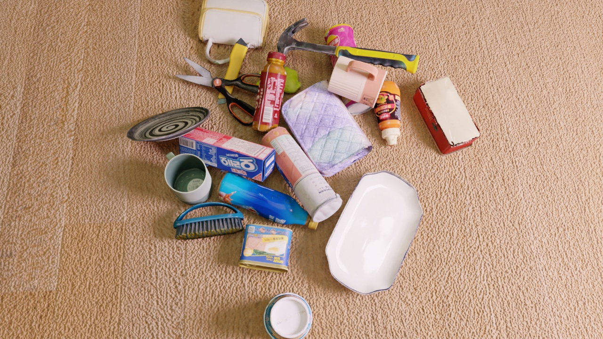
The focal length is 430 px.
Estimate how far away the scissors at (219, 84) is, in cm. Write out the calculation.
Edge pixels: (177, 74), (255, 92)
Actual span across the view ≈ 18.3 cm
Apparent span = √((255 - 177)² + (92 - 74)²) = 80 px
Depth = focal length · actual span / apparent span = 430 · 18.3 / 80 = 98.4 cm
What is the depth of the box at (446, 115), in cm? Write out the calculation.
Edge pixels: (427, 81), (462, 148)
Actual span across the view ≈ 17.3 cm
Apparent span = √((462 - 427)² + (148 - 81)²) = 76 px
Depth = focal length · actual span / apparent span = 430 · 17.3 / 76 = 97.9 cm
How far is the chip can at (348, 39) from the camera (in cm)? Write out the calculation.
Edge pixels: (336, 24), (355, 115)
Actual span across the view ≈ 21.9 cm
Apparent span = √((355 - 336)² + (115 - 24)²) = 93 px
Depth = focal length · actual span / apparent span = 430 · 21.9 / 93 = 101.3 cm
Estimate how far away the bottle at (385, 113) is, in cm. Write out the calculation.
Edge pixels: (387, 80), (387, 144)
Actual span across the view ≈ 14.7 cm
Apparent span = 144 - 80 = 64 px
Depth = focal length · actual span / apparent span = 430 · 14.7 / 64 = 98.8 cm
